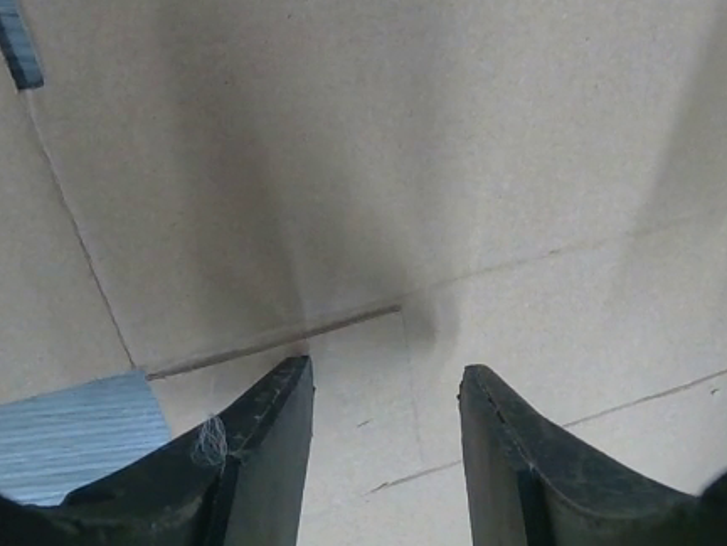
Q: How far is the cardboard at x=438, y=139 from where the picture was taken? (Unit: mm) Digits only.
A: 134
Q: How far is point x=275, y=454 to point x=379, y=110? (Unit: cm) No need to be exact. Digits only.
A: 7
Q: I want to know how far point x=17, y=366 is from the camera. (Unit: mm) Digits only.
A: 133
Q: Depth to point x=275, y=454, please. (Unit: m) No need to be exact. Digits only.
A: 0.11
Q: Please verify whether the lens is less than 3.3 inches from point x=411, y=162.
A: No
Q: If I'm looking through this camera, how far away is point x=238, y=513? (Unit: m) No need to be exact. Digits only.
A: 0.08
